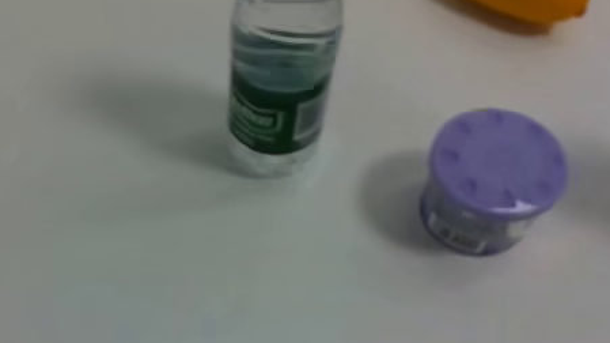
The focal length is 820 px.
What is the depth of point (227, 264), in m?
0.488
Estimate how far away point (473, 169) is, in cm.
46.7
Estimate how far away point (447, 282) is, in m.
0.488
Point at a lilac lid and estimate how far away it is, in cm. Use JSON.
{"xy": [500, 165], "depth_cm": 46.8}
